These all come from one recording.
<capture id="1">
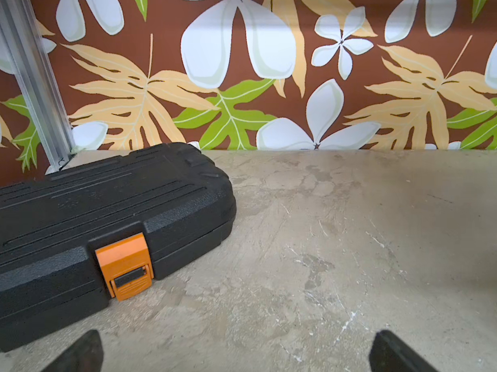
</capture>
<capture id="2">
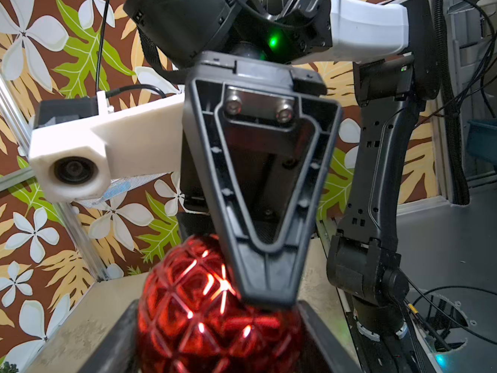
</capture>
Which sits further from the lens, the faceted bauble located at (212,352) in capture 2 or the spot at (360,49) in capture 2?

the spot at (360,49) in capture 2

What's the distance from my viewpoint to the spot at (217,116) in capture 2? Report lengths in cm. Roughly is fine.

roughly 9 cm

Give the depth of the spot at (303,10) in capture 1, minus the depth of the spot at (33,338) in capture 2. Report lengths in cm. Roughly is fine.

-19 cm

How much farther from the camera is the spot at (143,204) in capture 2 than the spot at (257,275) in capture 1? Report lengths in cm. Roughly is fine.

47 cm

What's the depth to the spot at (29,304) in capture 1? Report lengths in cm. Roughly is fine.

roughly 18 cm

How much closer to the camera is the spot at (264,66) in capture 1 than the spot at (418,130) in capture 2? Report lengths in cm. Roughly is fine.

13 cm

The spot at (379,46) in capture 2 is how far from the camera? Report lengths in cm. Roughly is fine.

roughly 29 cm

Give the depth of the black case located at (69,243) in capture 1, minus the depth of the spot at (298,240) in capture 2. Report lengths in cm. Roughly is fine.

12 cm

